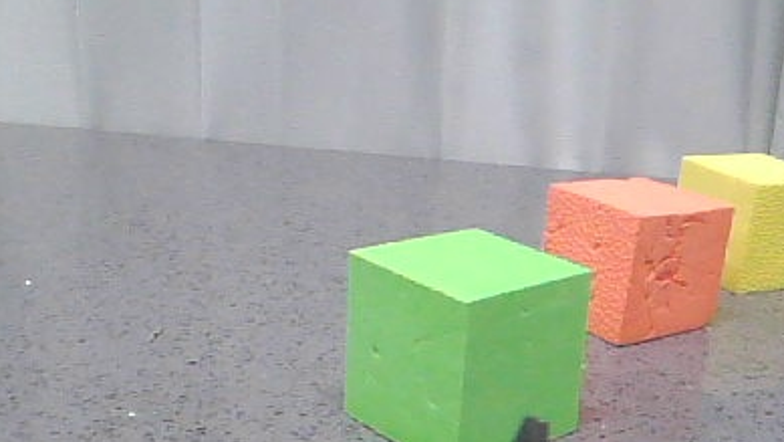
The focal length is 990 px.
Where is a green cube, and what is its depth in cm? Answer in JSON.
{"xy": [464, 321], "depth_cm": 30.0}
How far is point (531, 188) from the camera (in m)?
0.710
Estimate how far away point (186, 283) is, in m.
0.467
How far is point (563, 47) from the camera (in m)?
0.750
